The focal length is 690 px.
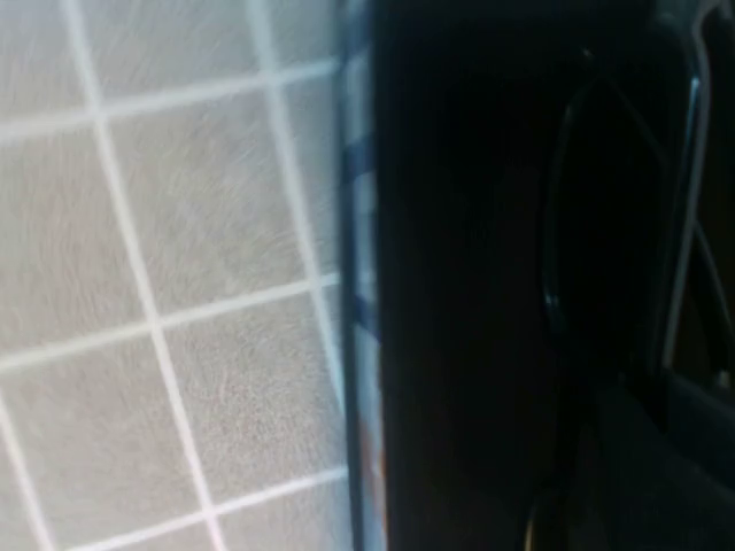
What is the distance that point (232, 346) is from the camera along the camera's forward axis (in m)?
0.181

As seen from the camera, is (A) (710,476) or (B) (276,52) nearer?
(A) (710,476)

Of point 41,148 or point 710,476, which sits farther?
point 41,148

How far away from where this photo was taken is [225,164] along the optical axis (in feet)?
0.575

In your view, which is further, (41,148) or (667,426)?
(41,148)

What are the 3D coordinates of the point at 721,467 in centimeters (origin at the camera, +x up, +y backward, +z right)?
(-2.0, -7.9, 4.0)

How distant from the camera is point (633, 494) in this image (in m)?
0.071

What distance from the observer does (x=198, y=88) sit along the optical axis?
17.2 cm

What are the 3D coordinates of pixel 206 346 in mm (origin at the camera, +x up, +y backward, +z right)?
(-14, -180, -41)

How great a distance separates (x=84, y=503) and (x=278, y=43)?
12.6 centimetres

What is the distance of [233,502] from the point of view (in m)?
0.185

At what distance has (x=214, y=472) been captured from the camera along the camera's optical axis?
0.604ft

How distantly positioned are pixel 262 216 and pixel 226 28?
4.6cm

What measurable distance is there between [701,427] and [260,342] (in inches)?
4.56

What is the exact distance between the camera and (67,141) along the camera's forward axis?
16.9cm

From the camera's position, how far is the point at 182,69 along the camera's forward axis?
0.557 ft

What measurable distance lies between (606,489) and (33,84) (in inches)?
6.06

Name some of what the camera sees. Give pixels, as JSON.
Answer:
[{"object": "black glasses", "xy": [554, 242]}]
